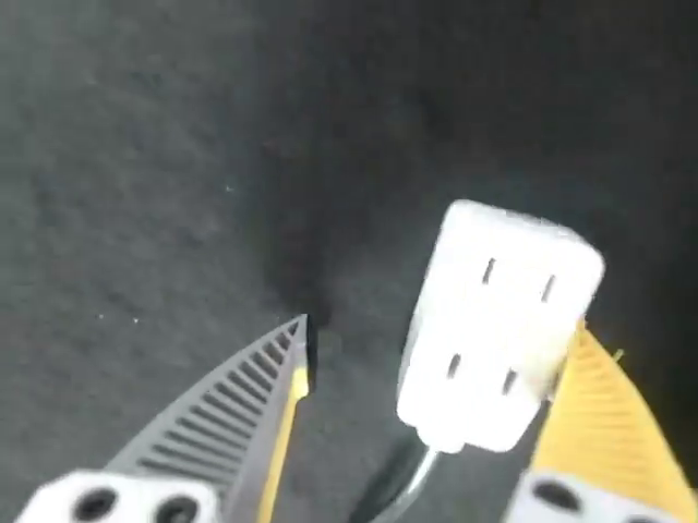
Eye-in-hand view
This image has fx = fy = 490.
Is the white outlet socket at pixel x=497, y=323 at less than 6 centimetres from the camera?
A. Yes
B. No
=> B
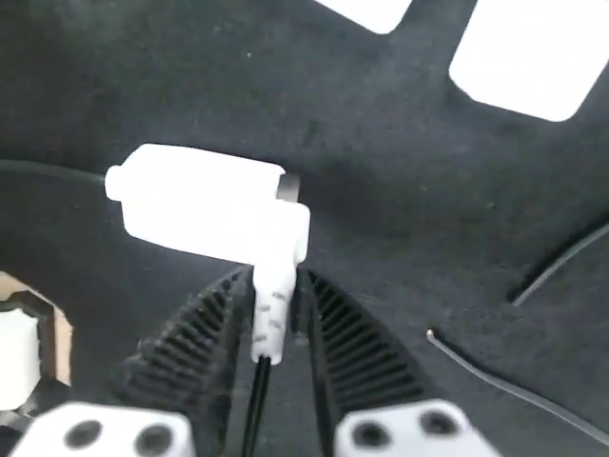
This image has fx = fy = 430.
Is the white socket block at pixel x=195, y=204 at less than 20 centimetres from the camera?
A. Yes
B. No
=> A
